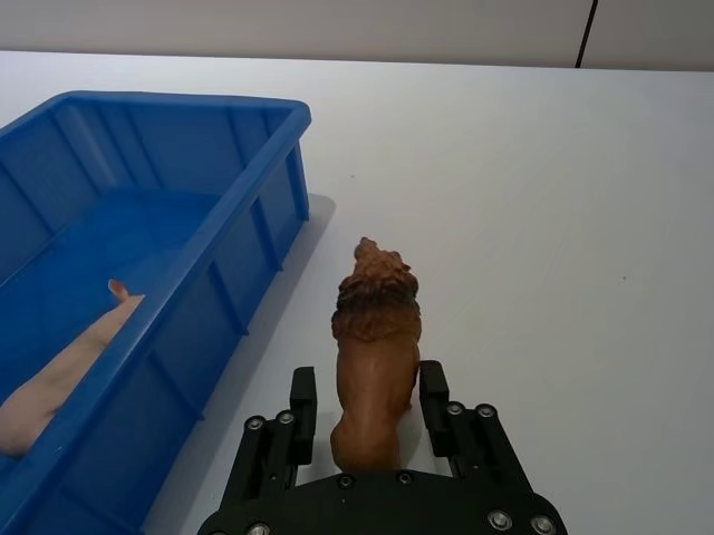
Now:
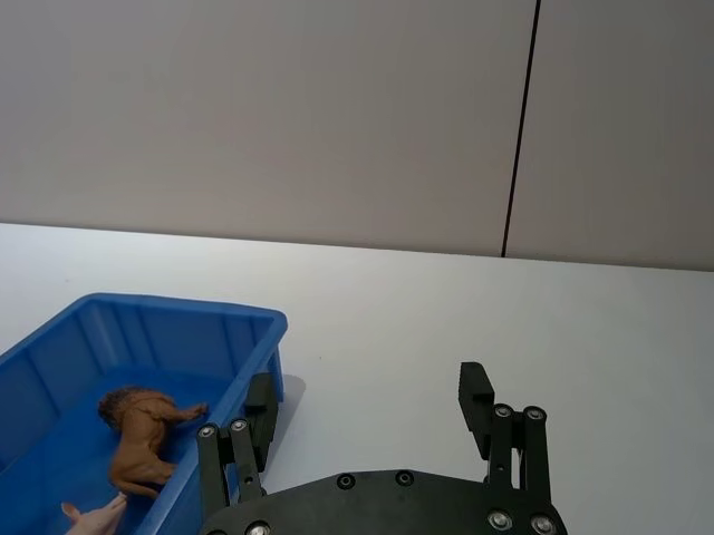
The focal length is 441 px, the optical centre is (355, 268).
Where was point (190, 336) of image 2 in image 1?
[193, 143]
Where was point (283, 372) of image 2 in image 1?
[309, 192]
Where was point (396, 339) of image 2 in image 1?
[444, 155]
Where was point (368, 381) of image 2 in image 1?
[411, 200]
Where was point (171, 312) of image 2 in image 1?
[165, 111]
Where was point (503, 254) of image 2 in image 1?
[579, 64]
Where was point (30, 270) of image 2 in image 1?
[17, 96]
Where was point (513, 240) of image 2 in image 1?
[593, 46]
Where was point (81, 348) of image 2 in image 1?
[68, 160]
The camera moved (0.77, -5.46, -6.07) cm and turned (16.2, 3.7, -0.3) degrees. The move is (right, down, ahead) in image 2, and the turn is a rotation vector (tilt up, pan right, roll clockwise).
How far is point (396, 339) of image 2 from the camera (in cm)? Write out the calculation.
Match in image 1: (444, 155)
Lens distortion: small
Corrected for the turn = (444, 155) rotated by (-16.2, -3.7, 0.3) degrees = (413, 283)
Shift in y = 283 − 339 = -56 px
Pixels from centre = 283 − 268 = 15 px
Depth = (focal length × move down − pixels from centre × move ahead) ÷ shift = (441 × (-5.46) − 15 × (-6.07)) ÷ (-56) = (-2407.86 − (-91.05)) ÷ (-56) = -2316.81 ÷ (-56) = 41.4 cm
